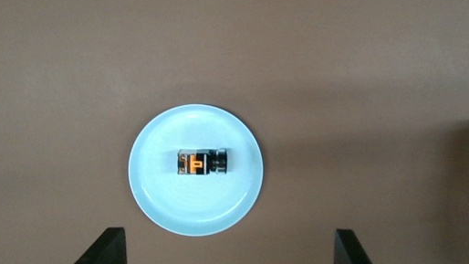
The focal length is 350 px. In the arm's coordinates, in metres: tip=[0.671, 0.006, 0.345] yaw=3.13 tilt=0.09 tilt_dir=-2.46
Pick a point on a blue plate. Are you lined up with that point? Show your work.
Blue plate: at (188, 205)
Going straight down, the gripper lands at: (229, 150)
Error right in the picture ≈ -0.061 m
Error up in the picture ≈ -0.079 m
Picture right, in the arm's axes = (cos(yaw), sin(yaw)) = (cos(3.13), sin(3.13)) = (-1.000, 0.012)
Picture up, in the arm's axes = (-sin(yaw), cos(yaw)) = (-0.012, -1.000)
Move = error right * picture right + error up * picture up = -0.061 * (-1.000, 0.012) + (-0.079) * (-0.012, -1.000) = (0.062, 0.078) m
Goal = tip + move = (0.671, 0.006) + (0.062, 0.078) = (0.733, 0.084) m
Length of the move = sqrt(0.062^2 + 0.078^2) = 0.100 m
Lined up (within 0.02 m)? 0.100 >= 0.02, so no
